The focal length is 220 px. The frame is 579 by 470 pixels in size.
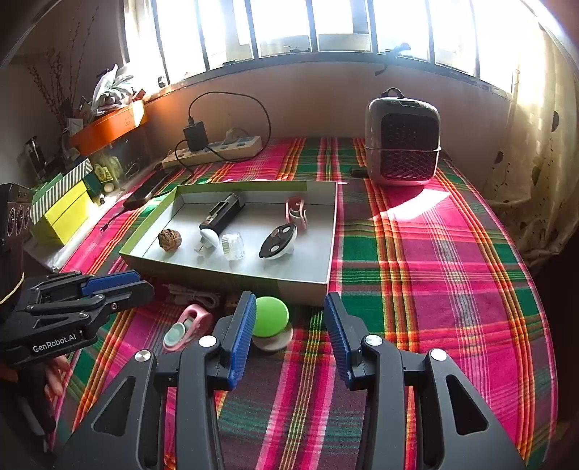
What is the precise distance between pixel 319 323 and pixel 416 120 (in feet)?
0.905

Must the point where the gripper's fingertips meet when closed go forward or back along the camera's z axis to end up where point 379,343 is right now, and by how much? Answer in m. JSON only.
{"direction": "back", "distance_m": 0.055}

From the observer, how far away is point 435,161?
0.856 feet

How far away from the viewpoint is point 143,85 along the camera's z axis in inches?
16.53

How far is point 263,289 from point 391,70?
513 mm

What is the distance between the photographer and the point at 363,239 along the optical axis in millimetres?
233

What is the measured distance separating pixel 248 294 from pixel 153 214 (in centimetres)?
23.5

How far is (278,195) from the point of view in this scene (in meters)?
0.286

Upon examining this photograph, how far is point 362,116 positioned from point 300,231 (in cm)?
38.0

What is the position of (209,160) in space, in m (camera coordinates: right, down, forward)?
(-0.179, -0.186, 0.460)

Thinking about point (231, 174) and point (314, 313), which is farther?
point (231, 174)

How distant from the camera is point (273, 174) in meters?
0.369

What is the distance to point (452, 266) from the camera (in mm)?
188

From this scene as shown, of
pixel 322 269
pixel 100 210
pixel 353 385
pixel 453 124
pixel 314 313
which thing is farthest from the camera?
pixel 100 210

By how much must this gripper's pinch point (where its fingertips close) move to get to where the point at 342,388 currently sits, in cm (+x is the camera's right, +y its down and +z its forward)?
(3.8, 6.7, 0.0)

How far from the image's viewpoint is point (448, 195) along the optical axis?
281 mm

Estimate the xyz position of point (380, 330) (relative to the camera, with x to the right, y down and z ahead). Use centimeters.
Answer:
(7.4, 7.1, 15.7)

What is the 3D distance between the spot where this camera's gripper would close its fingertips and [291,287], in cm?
3.8

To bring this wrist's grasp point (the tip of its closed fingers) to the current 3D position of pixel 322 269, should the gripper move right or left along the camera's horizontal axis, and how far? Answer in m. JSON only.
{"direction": "right", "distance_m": 0.031}

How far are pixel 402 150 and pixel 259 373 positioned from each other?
0.304 meters

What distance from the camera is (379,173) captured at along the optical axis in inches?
11.28

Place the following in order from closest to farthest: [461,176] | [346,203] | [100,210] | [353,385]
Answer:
[353,385]
[346,203]
[461,176]
[100,210]

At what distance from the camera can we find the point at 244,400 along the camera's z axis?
13.0 centimetres

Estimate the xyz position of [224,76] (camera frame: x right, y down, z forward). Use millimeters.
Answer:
(-158, -418, 428)

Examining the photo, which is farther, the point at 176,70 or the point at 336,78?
the point at 176,70

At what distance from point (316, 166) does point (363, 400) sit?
1.172ft

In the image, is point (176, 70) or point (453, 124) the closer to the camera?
point (453, 124)
